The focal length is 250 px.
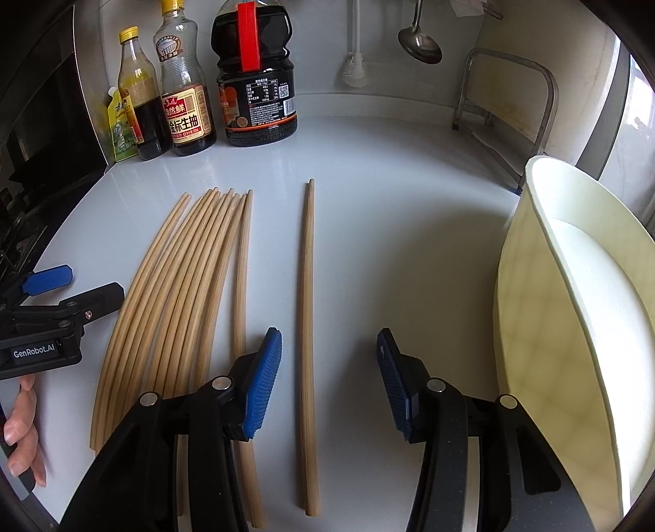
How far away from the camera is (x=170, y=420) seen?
0.06 meters

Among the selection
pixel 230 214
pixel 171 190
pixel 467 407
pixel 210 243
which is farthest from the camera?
pixel 171 190

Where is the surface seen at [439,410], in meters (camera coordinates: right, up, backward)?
(0.032, -0.039, -0.062)

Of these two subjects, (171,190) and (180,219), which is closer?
(180,219)

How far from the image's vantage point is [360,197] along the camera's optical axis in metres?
0.21

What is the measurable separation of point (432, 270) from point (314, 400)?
0.11m

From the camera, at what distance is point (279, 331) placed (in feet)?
0.41

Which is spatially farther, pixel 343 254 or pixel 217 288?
pixel 343 254

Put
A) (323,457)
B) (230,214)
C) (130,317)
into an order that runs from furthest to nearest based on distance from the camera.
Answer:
(230,214)
(130,317)
(323,457)

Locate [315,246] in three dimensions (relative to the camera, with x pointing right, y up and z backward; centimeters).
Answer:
(-0.9, 2.2, -17.1)

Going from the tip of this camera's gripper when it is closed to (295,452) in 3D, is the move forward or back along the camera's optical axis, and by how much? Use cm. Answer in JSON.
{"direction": "back", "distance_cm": 3.5}

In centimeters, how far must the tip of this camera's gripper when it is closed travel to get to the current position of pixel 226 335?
5.8

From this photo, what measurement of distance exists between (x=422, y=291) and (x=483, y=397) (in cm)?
7.5

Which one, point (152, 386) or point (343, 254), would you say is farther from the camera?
point (343, 254)

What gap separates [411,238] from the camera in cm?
17.5

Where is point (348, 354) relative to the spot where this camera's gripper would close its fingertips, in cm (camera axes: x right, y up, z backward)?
(0.9, -0.2, 0.5)

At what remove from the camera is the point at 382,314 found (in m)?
0.14

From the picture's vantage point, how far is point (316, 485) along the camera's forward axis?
0.08 metres

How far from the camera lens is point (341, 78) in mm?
313

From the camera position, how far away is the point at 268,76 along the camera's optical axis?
8.44 inches

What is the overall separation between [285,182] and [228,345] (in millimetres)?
160

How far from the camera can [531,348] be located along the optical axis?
0.230 ft

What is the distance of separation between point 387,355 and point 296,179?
18.8cm

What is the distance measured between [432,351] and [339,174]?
0.18m

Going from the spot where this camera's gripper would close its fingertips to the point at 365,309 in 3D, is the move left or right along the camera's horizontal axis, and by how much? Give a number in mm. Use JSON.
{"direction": "right", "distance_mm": 20}

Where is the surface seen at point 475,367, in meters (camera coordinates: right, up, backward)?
(0.080, -0.049, -0.115)

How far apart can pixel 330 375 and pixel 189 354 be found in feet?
0.25
